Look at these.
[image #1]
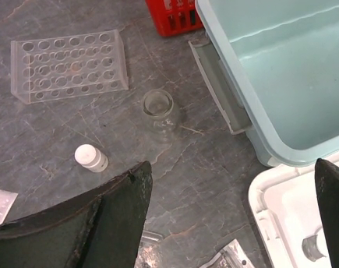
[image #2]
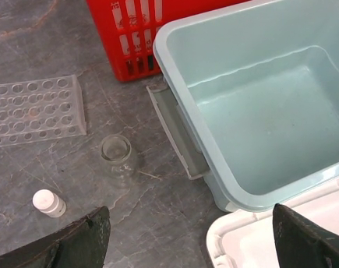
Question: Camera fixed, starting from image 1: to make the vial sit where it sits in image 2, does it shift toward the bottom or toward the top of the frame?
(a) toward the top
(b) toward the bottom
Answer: (b) toward the bottom

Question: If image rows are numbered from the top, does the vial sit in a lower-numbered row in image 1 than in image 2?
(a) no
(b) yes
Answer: (b) yes

